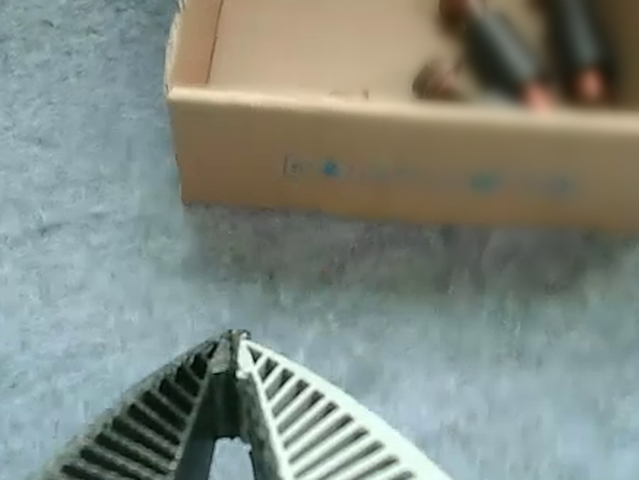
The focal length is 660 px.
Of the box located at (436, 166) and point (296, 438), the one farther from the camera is the box located at (436, 166).
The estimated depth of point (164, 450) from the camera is 96 mm.
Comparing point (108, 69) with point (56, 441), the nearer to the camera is point (56, 441).
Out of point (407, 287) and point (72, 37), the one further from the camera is point (72, 37).
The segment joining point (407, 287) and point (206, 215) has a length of 67 mm.
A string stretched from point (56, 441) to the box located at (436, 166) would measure 126 mm.
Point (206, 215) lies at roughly 209 mm from the camera.
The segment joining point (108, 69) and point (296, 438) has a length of 186 mm.
